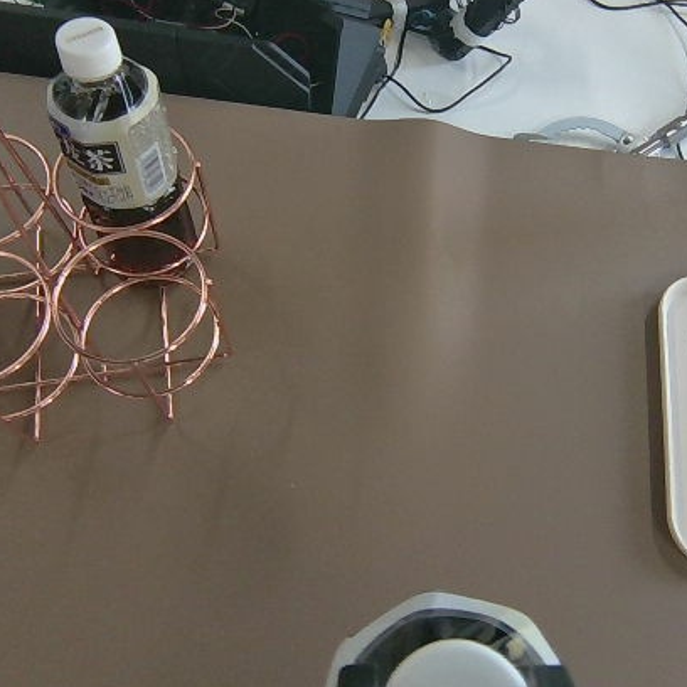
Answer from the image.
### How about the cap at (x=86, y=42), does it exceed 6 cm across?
No

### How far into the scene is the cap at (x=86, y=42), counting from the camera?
40.2 cm

